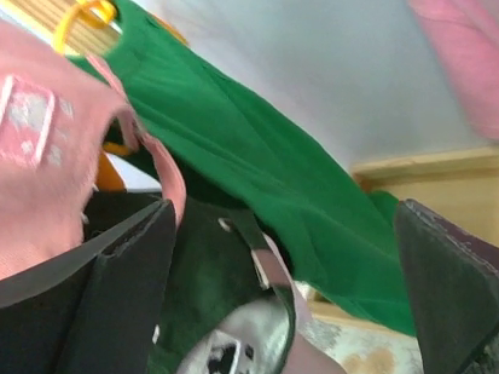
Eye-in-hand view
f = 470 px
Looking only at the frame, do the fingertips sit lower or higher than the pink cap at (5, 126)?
lower
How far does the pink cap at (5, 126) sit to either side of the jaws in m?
left 0.10 m
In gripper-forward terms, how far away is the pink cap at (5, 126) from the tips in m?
0.03 m
